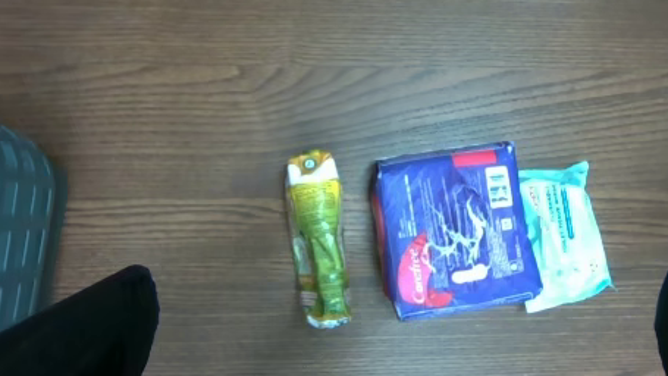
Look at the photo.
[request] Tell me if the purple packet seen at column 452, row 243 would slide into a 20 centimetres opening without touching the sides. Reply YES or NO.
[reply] YES
